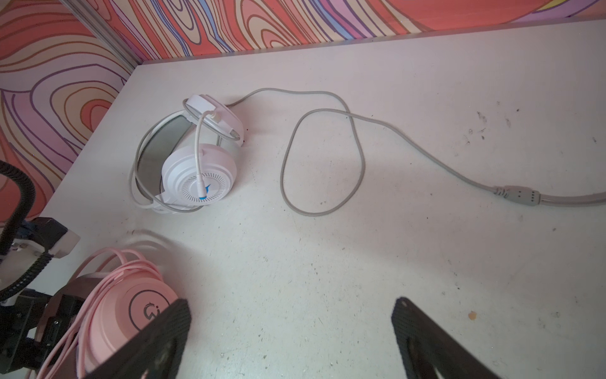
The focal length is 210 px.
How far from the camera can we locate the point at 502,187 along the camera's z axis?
9.35 inches

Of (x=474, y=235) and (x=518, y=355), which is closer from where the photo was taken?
(x=518, y=355)

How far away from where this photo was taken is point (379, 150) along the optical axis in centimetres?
29.9

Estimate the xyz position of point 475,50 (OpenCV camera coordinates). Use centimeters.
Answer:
(27.4, -19.2, 31.6)

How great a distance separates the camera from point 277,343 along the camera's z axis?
244 millimetres

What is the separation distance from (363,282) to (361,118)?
219 millimetres

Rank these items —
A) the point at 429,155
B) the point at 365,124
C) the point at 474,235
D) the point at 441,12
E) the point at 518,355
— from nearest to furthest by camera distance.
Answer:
the point at 518,355
the point at 474,235
the point at 429,155
the point at 365,124
the point at 441,12

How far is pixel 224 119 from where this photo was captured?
0.985 ft

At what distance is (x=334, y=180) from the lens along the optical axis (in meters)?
0.301

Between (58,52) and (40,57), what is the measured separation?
39mm

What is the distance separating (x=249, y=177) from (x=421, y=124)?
26.5 cm

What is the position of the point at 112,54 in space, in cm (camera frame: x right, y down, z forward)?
(-51.9, -36.6, 61.9)

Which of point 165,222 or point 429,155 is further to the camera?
point 165,222

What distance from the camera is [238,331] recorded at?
26.1 cm

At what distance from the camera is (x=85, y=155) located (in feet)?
1.700

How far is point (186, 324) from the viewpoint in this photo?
0.290 feet

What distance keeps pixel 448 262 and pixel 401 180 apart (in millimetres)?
99

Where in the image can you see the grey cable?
(519, 196)
